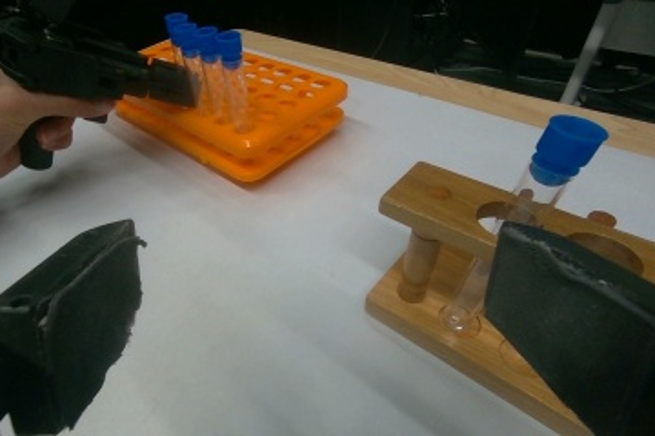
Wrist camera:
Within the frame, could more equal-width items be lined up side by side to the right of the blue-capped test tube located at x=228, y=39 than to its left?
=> Yes.
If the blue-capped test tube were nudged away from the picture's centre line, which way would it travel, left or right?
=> Left.
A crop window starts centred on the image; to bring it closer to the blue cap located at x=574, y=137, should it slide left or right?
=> Right.
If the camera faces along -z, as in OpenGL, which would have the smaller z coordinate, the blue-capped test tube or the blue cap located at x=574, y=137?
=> The blue-capped test tube.
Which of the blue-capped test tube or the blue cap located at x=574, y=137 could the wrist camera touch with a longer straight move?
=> The blue-capped test tube.
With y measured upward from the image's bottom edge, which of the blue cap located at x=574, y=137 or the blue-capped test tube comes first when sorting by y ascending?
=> The blue cap.
